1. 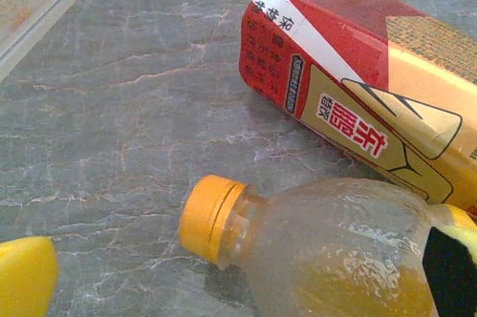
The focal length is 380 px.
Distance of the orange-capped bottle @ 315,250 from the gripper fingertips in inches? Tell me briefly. About 1.2 inches.
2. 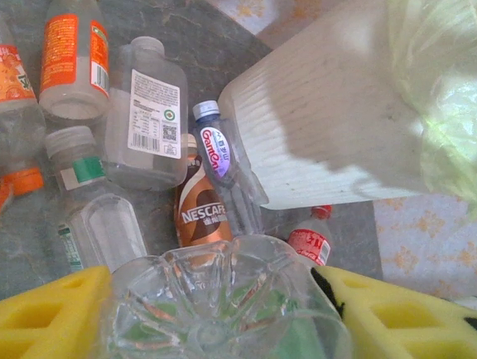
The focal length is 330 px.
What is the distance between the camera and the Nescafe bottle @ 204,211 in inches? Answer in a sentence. The camera is 13.3 inches from the Nescafe bottle @ 204,211.
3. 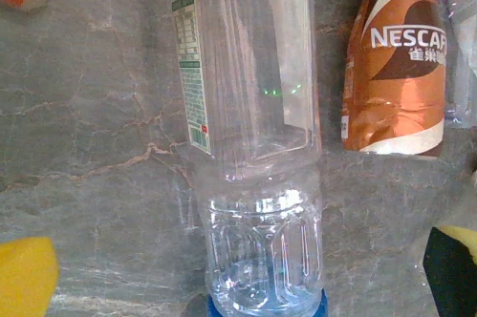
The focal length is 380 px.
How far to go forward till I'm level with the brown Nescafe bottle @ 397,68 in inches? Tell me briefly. The brown Nescafe bottle @ 397,68: 5.2 inches.
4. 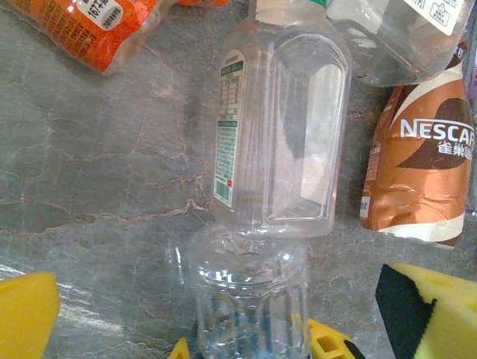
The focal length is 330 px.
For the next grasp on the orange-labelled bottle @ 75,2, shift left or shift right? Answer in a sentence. The answer is left.
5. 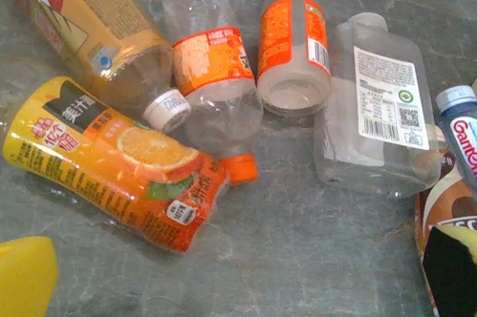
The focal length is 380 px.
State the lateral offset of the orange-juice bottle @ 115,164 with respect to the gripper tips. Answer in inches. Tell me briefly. About 2.8 inches left.
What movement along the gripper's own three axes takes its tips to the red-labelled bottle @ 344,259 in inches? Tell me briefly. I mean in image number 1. Approximately 1.2 inches right, 0.6 inches down and 0.4 inches forward.
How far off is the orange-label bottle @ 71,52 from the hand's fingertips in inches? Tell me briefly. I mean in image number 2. About 10.0 inches from the orange-label bottle @ 71,52.
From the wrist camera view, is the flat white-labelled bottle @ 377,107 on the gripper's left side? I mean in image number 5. no
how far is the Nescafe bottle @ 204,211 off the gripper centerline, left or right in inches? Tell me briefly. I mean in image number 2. Should be 0.5 inches left.
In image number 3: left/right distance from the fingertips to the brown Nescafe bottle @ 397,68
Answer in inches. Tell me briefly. 3.5 inches right.
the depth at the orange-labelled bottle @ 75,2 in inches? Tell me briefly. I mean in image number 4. 4.4 inches.
